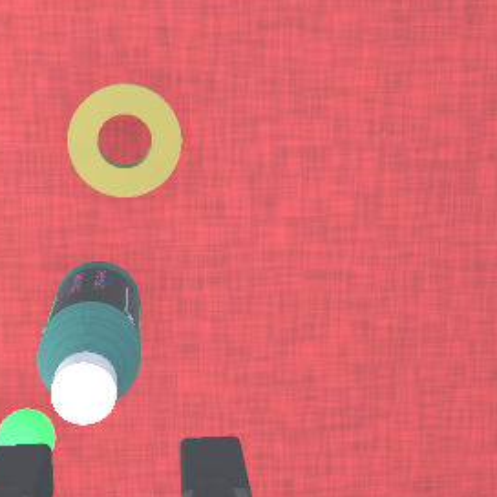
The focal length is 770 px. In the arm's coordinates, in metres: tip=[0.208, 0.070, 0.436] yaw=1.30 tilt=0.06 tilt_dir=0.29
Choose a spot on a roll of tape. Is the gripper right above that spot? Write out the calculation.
Roll of tape: pixel (110, 170)
Spot straight below the gripper: (132, 160)
Error right in the image: about -0.013 m
Error up in the image: about -0.003 m
Image right, in the arm's axes = (cos(yaw), sin(yaw)) = (cos(1.30), sin(1.30)) = (0.267, 0.964)
Image up, in the arm's axes = (-sin(yaw), cos(yaw)) = (-0.964, 0.267)
Move = error right * image right + error up * image up = -0.013 * (0.267, 0.964) + (-0.003) * (-0.964, 0.267) = (-0.001, -0.013) m
New position = tip + move = (0.208, 0.070) + (-0.001, -0.013) = (0.207, 0.057) m
Distance to move = sqrt((-0.001)^2 + (-0.013)^2) = 0.013 m
Lined up (within 0.02 m)? 0.013 < 0.02, so yes
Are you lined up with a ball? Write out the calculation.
Ball: pixel (26, 428)
Spot straight below the gripper: (132, 160)
Error right in the image: about -0.070 m
Error up in the image: about -0.154 m
Image right, in the arm's axes = (cos(yaw), sin(yaw)) = (cos(1.30), sin(1.30)) = (0.267, 0.964)
Image up, in the arm's axes = (-sin(yaw), cos(yaw)) = (-0.964, 0.267)
Move = error right * image right + error up * image up = -0.070 * (0.267, 0.964) + (-0.154) * (-0.964, 0.267) = (0.130, -0.109) m
New position = tip + move = (0.208, 0.070) + (0.130, -0.109) = (0.338, -0.039) m
Distance to move = sqrt(0.130^2 + (-0.109)^2) = 0.170 m
Lined up (within 0.02 m)? 0.170 >= 0.02, so no
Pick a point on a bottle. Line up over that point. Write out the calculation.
Bottle: pixel (92, 342)
Spot straight below the gripper: (132, 160)
Error right in the image: about -0.022 m
Error up in the image: about -0.073 m
Image right, in the arm's axes = (cos(yaw), sin(yaw)) = (cos(1.30), sin(1.30)) = (0.267, 0.964)
Image up, in the arm's axes = (-sin(yaw), cos(yaw)) = (-0.964, 0.267)
Move = error right * image right + error up * image up = -0.022 * (0.267, 0.964) + (-0.073) * (-0.964, 0.267) = (0.064, -0.041) m
New position = tip + move = (0.208, 0.070) + (0.064, -0.041) = (0.272, 0.029) m
Distance to move = sqrt(0.064^2 + (-0.041)^2) = 0.076 m
Lined up already (within 0.02 m)? 0.076 >= 0.02, so no
